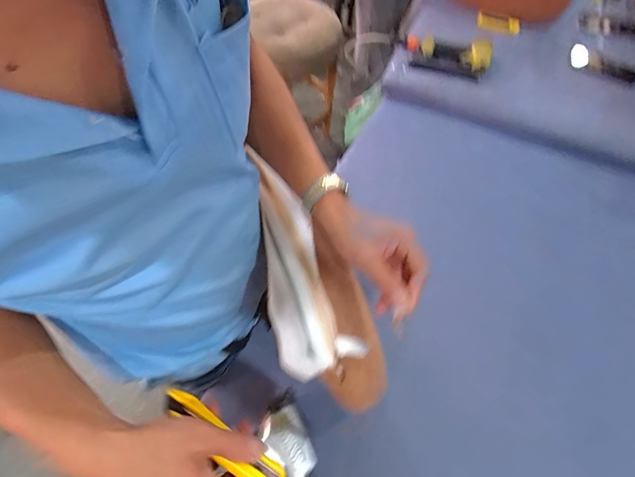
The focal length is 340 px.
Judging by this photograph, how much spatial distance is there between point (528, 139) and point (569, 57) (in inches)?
20.55

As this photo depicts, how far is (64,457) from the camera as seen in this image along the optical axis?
0.817ft

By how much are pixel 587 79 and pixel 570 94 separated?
4.46 inches

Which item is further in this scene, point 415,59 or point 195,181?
point 415,59

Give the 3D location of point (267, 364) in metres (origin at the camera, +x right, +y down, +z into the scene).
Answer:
(-0.080, 0.199, 0.536)

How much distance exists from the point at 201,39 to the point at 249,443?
32.0 cm

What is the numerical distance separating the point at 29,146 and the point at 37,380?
22.2cm

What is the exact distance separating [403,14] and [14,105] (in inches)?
50.63

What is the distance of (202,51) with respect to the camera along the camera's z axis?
220 millimetres

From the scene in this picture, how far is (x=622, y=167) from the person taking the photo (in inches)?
28.69

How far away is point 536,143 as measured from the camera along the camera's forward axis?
78.7cm

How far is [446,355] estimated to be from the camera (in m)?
0.814

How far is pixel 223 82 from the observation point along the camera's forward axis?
0.801 ft

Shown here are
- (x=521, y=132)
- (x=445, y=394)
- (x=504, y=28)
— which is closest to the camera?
(x=445, y=394)

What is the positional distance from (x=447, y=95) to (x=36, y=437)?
3.202 feet

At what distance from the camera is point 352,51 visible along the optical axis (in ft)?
4.410

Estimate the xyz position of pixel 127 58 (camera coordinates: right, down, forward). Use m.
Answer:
(-0.100, -0.095, 0.178)

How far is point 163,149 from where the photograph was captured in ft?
0.729

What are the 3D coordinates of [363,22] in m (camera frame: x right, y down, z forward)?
(0.158, -0.746, 1.167)

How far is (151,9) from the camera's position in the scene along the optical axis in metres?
0.169

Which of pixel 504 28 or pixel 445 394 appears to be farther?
pixel 504 28

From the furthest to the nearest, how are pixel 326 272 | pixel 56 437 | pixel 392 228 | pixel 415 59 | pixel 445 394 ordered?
1. pixel 415 59
2. pixel 445 394
3. pixel 326 272
4. pixel 392 228
5. pixel 56 437

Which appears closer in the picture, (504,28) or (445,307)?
(445,307)
